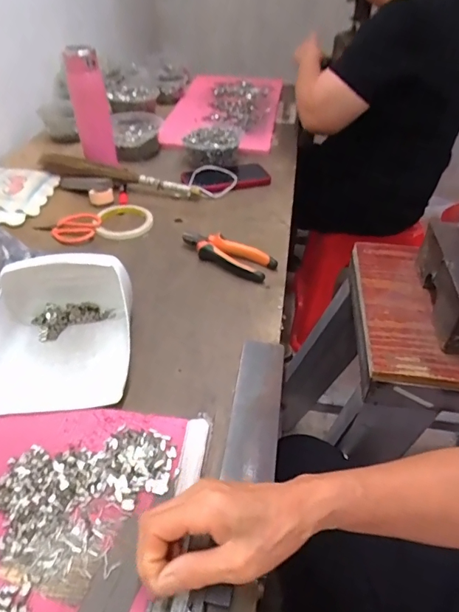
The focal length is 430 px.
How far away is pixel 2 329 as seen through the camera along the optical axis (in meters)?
0.498

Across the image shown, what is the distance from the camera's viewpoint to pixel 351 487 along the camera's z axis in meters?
0.326

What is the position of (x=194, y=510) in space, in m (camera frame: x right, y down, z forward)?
(-0.024, 0.138, 0.293)

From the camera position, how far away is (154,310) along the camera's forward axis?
558mm

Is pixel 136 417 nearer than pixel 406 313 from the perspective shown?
Yes

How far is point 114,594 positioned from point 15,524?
101 millimetres

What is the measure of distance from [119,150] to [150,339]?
0.542m

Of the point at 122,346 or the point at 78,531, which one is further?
the point at 122,346

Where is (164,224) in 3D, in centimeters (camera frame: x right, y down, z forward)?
(-10.9, -13.7, 73.1)

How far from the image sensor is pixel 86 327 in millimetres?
536

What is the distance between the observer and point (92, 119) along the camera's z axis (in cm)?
80.0

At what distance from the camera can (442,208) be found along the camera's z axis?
2.075 m

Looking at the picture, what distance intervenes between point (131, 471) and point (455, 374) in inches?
15.87

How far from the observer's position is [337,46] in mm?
1572

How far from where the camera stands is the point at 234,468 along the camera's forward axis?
0.404 meters

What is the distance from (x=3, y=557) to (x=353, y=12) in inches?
62.38

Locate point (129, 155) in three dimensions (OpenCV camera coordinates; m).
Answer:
(-0.208, -0.312, 0.903)

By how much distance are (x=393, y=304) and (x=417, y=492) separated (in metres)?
0.349

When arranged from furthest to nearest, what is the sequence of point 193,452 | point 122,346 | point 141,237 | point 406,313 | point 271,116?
1. point 271,116
2. point 141,237
3. point 406,313
4. point 122,346
5. point 193,452

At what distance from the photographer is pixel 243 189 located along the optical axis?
818 mm

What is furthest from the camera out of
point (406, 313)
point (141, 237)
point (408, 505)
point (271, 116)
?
point (271, 116)

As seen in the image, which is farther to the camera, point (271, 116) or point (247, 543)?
point (271, 116)

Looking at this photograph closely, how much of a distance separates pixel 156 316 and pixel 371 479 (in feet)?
1.033
